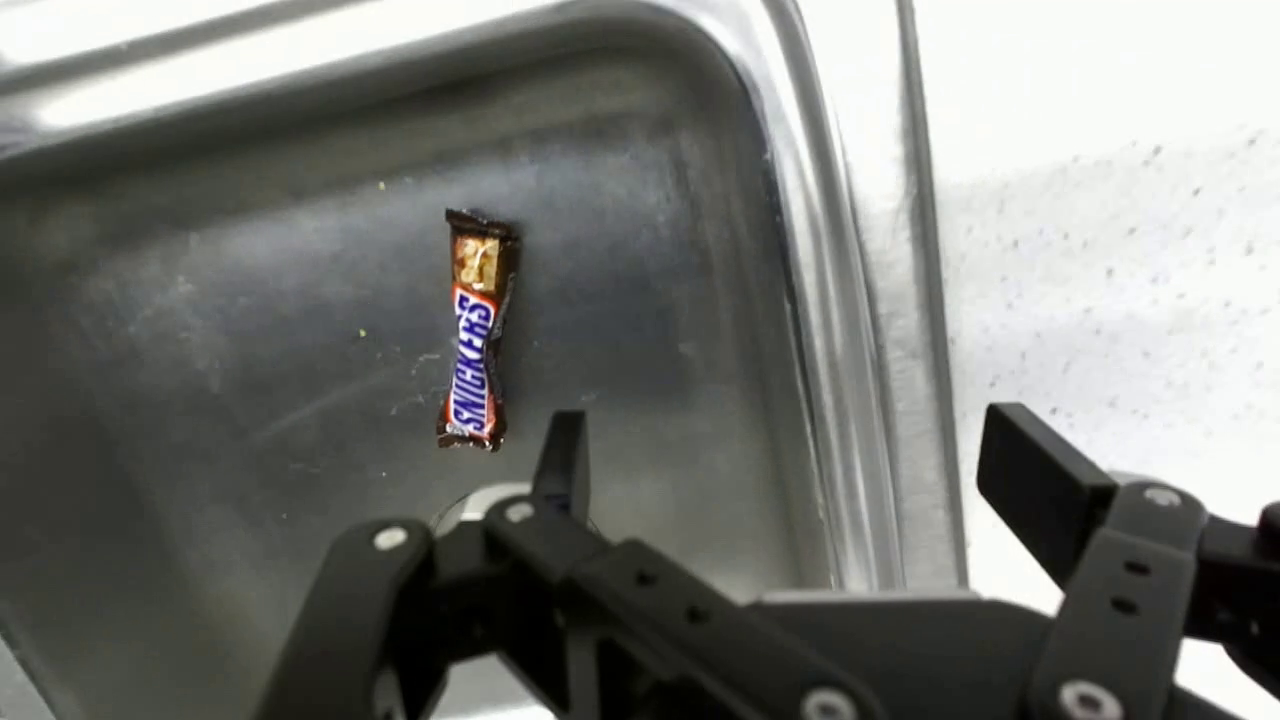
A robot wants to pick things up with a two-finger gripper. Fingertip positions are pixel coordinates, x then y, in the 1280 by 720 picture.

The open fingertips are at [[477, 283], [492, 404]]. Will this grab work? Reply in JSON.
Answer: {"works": false, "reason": "too_narrow"}

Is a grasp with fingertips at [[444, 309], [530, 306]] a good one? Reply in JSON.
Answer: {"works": true}

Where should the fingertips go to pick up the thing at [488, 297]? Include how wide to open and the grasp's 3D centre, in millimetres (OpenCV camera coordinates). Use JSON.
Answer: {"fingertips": [[447, 328], [520, 336]], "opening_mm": 39, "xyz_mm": [-87, -10, 390]}

